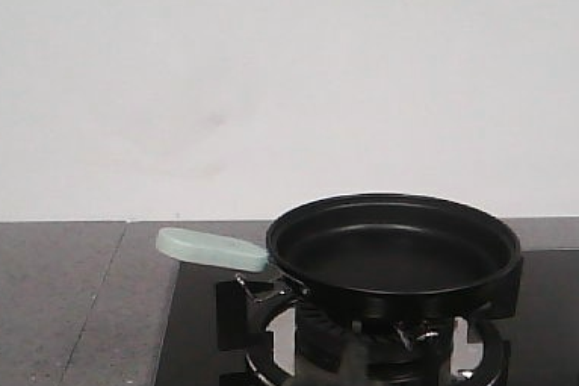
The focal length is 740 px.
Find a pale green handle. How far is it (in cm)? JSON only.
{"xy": [194, 247], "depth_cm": 39.6}
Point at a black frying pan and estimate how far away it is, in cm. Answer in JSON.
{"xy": [392, 258], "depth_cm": 53.3}
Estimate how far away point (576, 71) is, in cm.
73.5
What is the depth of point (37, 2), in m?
0.653
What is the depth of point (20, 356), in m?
0.509
